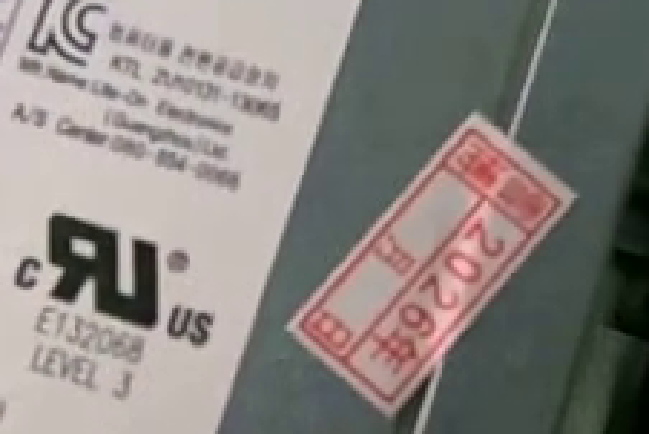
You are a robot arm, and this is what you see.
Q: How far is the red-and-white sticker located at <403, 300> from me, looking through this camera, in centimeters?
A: Roughly 5.8 centimeters from the viewpoint.
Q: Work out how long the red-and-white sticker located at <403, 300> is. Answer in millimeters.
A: My estimate is 15 millimeters.
